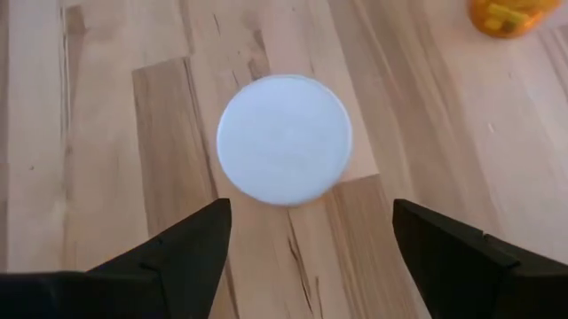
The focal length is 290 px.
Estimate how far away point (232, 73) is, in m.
0.174
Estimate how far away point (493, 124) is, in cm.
14.9
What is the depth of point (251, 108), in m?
0.096
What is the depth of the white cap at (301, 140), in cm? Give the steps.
Physical span ≈ 4.3 cm
Edge pixels: (216, 140), (351, 140)
Span in pixels = 351 - 216 = 135 px
Distance = focal length * physical span / span in pixels = 290 * 4.3 / 135 = 9.2 cm
